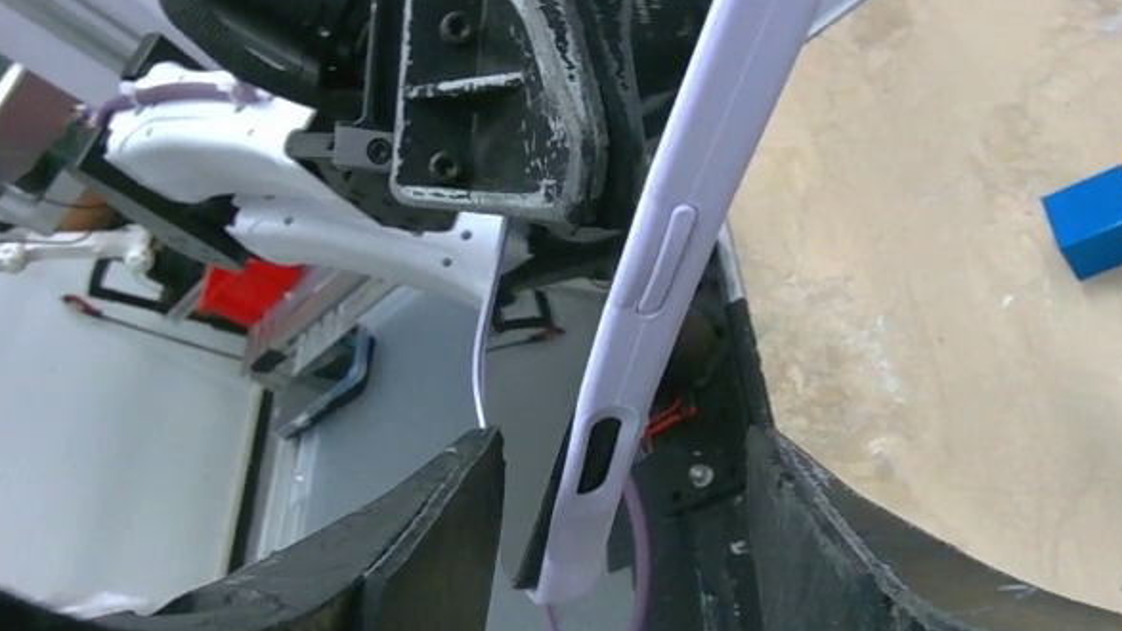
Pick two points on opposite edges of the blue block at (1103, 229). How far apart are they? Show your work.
Actual size ≈ 4.2 cm
Opposite edges: (1083, 181), (1119, 264)
Apparent size = √((1119 − 1083)² + (264 − 181)²) = 90 px
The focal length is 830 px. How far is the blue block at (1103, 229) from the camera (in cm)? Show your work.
Distance from the camera = focal length × actual size / apparent size = 830 × 4.2 / 90 = 38.7 cm
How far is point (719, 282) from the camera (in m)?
0.56
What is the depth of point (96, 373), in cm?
260.4
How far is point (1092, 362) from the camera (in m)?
0.38
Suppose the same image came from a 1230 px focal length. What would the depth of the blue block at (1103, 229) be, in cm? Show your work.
Distance from the camera = focal length × actual size / apparent size = 1230 × 4.2 / 90 = 57.4 cm
